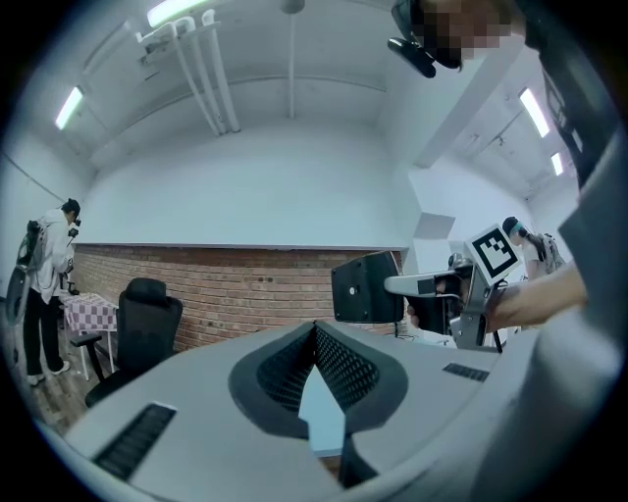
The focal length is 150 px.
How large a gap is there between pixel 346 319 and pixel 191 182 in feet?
5.268

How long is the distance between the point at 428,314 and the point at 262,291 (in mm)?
1002

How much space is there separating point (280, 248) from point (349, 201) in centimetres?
64.4

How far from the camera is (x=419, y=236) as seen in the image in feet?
3.291

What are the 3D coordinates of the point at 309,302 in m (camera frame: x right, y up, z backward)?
(-0.034, -0.379, -1.006)

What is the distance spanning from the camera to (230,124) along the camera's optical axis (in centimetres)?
119.4

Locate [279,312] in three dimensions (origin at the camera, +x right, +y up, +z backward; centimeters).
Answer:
(-24.6, -44.3, -97.0)

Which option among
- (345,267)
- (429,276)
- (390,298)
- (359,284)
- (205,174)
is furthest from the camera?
(205,174)

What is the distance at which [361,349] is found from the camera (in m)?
0.067

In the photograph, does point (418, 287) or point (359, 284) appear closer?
point (418, 287)

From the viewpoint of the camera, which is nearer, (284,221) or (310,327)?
(310,327)

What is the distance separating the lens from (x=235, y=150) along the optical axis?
1196 millimetres

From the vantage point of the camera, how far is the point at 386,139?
1377 mm

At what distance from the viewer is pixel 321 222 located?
1.040 m

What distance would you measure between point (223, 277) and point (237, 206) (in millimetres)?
552

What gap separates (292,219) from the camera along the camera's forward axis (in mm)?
1028

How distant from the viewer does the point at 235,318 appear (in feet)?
3.046
